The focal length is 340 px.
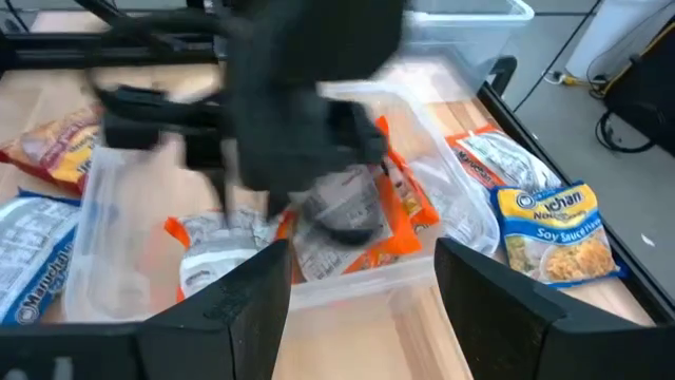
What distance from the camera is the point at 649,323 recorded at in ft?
1.18

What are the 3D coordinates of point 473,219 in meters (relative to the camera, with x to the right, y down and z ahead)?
(0.095, 0.018, 0.235)

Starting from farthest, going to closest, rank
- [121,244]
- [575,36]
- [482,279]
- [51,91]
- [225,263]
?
[575,36] → [51,91] → [121,244] → [225,263] → [482,279]

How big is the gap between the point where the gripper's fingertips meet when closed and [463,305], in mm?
33

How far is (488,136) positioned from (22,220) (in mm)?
526

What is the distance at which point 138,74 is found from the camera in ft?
1.74

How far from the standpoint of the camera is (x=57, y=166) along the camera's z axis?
0.36 metres

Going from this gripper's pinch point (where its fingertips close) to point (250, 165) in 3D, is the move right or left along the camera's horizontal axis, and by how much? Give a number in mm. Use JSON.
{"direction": "left", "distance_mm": 49}

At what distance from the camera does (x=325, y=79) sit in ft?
0.45

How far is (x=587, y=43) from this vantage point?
7.459 feet

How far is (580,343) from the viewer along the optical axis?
5.2 centimetres

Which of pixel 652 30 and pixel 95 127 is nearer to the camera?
pixel 95 127

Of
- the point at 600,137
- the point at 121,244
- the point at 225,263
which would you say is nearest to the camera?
the point at 225,263

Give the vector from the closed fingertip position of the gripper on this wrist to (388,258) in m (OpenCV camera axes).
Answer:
(0.031, 0.031, 0.149)

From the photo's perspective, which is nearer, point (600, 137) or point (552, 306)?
point (552, 306)

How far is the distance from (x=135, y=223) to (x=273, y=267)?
0.35 metres

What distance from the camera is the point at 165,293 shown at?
32.3cm

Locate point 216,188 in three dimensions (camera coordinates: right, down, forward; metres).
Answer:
(-0.082, -0.003, 0.242)

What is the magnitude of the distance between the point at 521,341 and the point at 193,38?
641mm

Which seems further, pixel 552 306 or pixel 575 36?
pixel 575 36

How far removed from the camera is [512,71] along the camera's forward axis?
61.8 centimetres

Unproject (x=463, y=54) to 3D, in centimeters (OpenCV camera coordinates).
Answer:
(18.6, -19.8, 49.0)

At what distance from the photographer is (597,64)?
7.485 feet

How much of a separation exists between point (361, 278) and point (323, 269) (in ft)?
0.21

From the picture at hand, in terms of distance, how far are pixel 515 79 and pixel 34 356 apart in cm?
270.7

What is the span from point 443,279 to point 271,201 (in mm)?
183

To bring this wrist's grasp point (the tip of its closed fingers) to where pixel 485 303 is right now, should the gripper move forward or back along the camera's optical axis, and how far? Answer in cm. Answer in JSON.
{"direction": "back", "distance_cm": 3.2}
